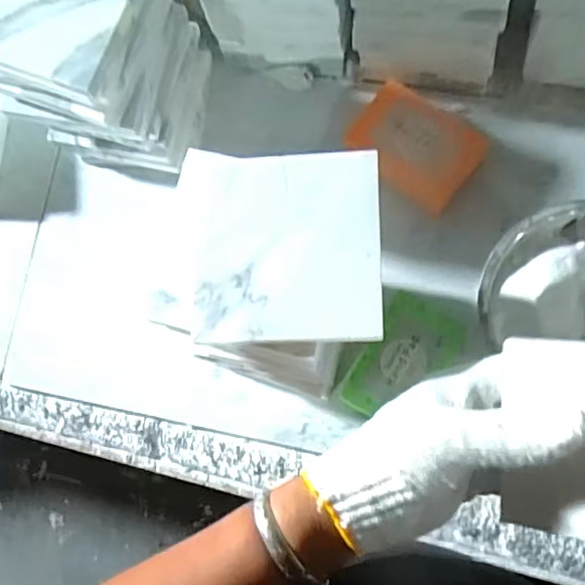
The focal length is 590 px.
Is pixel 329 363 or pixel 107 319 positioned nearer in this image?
pixel 329 363

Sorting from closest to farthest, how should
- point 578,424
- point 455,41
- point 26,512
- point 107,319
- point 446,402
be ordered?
point 578,424 → point 446,402 → point 455,41 → point 107,319 → point 26,512

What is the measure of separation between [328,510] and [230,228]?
156mm

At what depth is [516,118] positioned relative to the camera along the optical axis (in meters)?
0.474

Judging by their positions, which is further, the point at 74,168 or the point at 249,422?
the point at 74,168

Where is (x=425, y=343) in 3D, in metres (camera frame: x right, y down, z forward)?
(0.096, 0.038, 0.421)

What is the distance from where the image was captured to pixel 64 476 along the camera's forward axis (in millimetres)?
1210

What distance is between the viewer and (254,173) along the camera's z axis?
1.056ft

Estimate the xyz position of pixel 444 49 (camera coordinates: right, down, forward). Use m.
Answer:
(0.110, -0.172, 0.445)

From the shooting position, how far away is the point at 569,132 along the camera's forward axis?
1.536 feet

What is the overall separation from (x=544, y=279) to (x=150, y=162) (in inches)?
11.97

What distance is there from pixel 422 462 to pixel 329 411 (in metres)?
0.177

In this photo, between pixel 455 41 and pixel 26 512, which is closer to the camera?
pixel 455 41

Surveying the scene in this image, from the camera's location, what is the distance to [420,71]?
0.473 meters

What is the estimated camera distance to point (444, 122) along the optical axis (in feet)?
1.471

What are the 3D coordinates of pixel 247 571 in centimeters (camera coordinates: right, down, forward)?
(-2.3, 14.0, 27.9)

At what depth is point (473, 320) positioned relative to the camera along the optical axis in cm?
41.4

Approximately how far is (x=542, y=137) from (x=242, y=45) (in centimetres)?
24.2

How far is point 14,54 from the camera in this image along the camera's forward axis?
0.365m

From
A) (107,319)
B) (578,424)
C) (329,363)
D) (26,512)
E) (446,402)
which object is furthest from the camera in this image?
(26,512)

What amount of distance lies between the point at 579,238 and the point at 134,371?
0.357 m

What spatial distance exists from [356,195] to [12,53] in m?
0.222

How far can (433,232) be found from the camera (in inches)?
18.26
